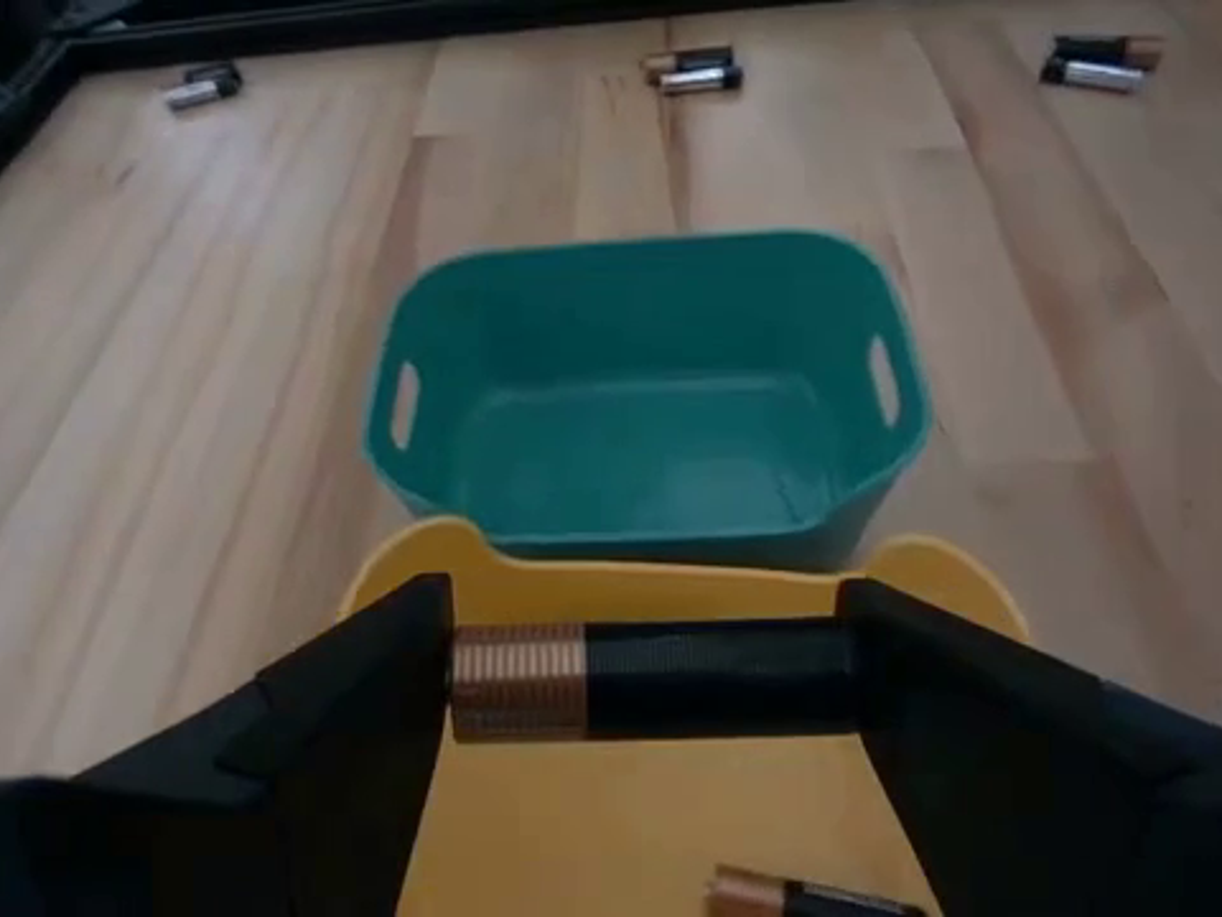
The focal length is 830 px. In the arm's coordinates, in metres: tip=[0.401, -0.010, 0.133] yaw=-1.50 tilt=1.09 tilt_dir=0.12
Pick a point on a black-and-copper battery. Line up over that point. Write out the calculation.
Black-and-copper battery: at (653, 686)
Going straight down, the gripper lands at: (657, 887)
Error right in the picture ≈ 0.001 m
Error up in the picture ≈ -0.014 m, ignoring height (the point only appears above the landing spot because of the viewpoint)
Picture right, in the arm's axes = (cos(yaw), sin(yaw)) = (cos(-1.50), sin(-1.50)) = (0.071, -0.997)
Picture up, in the arm's axes = (-sin(yaw), cos(yaw)) = (0.997, 0.071)
Move = error right * picture right + error up * picture up = 0.001 * (0.071, -0.997) + (-0.014) * (0.997, 0.071) = (-0.014, -0.002) m
New position = tip + move = (0.401, -0.010) + (-0.014, -0.002) = (0.387, -0.012) m
Distance to move = sqrt((-0.014)^2 + (-0.002)^2) = 0.014 m
Lined up to begin with (within 0.02 m)? 0.014 < 0.02, so yes
